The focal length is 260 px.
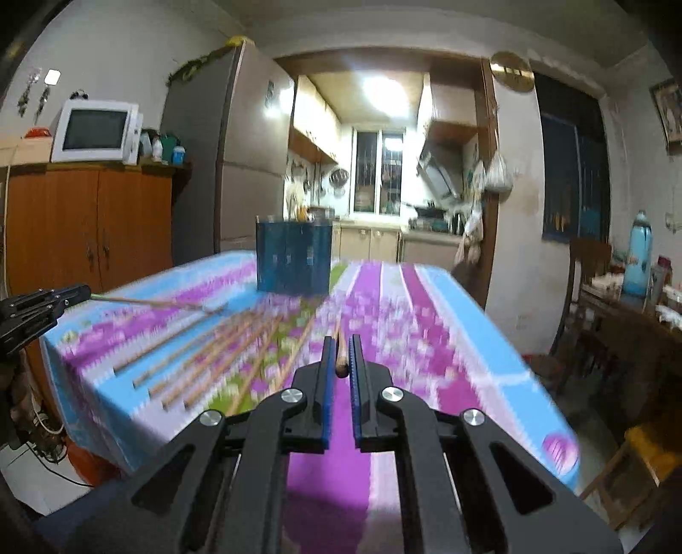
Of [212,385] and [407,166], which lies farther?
[407,166]

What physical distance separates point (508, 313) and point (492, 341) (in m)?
1.445

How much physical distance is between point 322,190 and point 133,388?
12.456 ft

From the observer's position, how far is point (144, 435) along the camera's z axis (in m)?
0.140

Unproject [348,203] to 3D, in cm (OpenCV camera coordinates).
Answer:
(9.5, -115.2, 371.7)

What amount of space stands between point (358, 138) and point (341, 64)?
215.6 cm

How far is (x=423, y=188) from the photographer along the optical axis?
11.301ft

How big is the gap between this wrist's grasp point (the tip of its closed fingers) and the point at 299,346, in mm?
189

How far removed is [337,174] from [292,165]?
91.6cm

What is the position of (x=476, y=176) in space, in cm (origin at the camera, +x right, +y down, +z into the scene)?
(87.8, -69.3, 145.6)

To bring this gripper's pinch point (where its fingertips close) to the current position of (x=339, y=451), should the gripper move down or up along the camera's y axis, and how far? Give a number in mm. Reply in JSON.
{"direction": "down", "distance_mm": 84}

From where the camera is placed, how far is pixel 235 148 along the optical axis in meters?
1.009

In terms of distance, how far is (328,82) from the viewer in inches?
85.44

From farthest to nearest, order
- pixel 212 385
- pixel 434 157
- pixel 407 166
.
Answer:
pixel 407 166, pixel 434 157, pixel 212 385

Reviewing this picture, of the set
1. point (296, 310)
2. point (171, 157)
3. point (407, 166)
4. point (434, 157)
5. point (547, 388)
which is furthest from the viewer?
point (407, 166)

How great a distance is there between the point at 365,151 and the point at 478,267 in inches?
109.50

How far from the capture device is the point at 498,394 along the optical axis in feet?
0.701

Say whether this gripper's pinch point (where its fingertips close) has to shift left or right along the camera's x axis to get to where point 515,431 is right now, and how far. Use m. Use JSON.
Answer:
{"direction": "right", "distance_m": 0.147}

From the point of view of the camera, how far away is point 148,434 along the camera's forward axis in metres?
0.139

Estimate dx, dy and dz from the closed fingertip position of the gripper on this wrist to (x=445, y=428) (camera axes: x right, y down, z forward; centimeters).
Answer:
(2.8, 0.5, -6.8)

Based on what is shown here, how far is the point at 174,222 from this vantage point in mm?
1113

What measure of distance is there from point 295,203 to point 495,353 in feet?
10.213

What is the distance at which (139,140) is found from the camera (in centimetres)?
74.2

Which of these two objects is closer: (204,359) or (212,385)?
(212,385)

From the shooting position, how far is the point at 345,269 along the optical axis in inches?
29.03

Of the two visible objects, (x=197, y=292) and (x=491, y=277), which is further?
(x=491, y=277)

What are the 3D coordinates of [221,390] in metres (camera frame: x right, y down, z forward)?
(-0.111, 0.101, 0.209)
